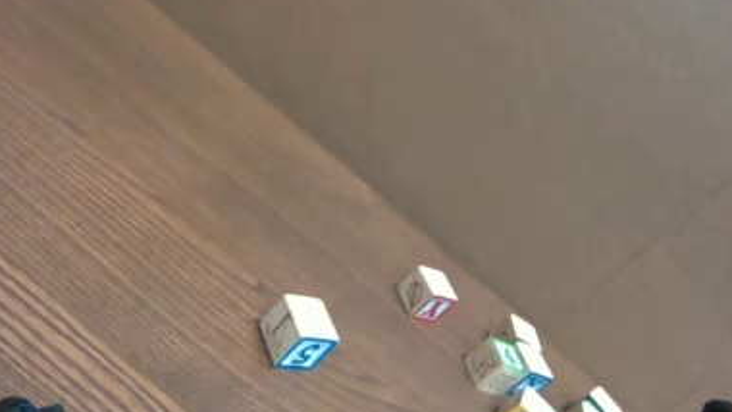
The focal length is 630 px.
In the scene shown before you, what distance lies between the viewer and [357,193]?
0.60 metres

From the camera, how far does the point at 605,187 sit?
59.9cm

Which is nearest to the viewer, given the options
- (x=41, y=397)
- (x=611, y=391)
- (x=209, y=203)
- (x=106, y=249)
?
(x=41, y=397)

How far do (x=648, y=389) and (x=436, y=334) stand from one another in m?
0.29

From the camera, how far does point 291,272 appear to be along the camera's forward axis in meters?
0.43

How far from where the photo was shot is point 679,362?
0.63 metres

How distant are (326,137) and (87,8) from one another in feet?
0.84

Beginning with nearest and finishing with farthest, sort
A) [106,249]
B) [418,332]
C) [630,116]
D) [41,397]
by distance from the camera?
[41,397] < [106,249] < [418,332] < [630,116]

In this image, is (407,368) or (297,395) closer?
(297,395)

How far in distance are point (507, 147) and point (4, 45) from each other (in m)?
0.43

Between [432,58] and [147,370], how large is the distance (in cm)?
41.8

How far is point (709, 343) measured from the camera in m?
0.62

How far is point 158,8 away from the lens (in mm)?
673

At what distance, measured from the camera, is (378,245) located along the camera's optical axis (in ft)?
1.80

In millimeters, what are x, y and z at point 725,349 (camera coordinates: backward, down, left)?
(-616, 142, -353)

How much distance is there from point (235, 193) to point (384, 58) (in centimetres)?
23.6

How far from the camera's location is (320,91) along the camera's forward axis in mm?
648

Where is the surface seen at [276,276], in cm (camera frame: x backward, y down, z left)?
(-42.0, 4.7, 6.1)

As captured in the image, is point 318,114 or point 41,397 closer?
point 41,397

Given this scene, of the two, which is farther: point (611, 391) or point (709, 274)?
point (611, 391)

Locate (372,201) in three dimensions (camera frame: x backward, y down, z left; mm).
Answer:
(-615, -4, -6)

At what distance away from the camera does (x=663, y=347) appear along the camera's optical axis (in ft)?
2.07

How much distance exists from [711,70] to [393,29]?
11.21 inches
